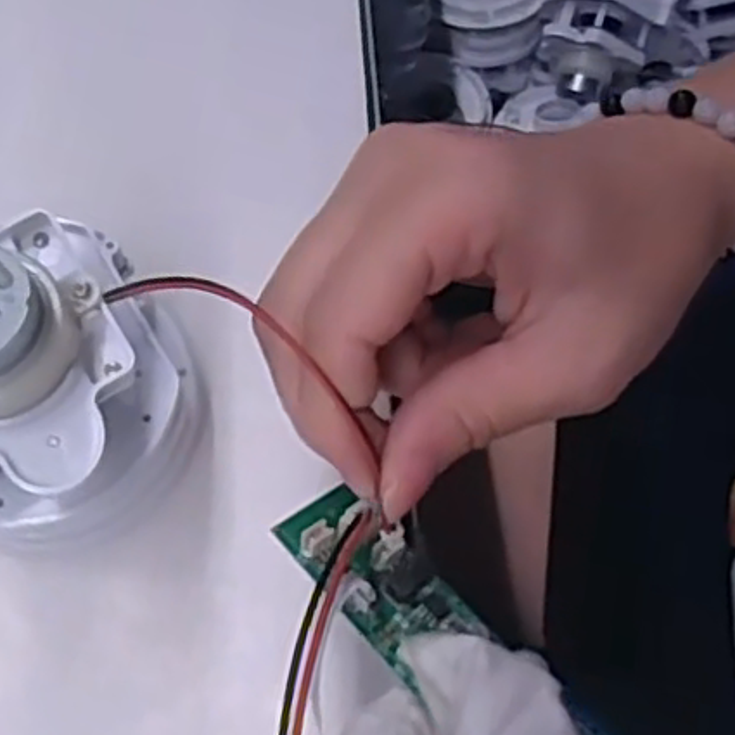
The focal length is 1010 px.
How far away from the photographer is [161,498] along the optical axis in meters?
0.245

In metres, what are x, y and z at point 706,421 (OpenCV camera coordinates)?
(0.124, 0.018, 0.395)

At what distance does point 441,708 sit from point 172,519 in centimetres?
8.4

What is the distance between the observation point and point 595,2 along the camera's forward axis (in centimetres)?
55.3

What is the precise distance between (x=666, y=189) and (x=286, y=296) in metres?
0.078

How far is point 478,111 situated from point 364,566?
0.442m

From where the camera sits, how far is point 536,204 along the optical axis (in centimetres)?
18.7

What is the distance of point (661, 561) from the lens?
0.383 metres

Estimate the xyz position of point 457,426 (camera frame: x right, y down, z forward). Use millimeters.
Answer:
(17, 11, 203)

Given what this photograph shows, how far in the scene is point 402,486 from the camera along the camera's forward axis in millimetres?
200

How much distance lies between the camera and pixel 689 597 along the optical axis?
0.377 m

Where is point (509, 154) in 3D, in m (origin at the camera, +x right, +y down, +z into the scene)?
(0.026, -0.040, 0.187)

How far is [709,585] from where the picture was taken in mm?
378

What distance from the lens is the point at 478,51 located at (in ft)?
1.969

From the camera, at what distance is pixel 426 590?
0.699 feet
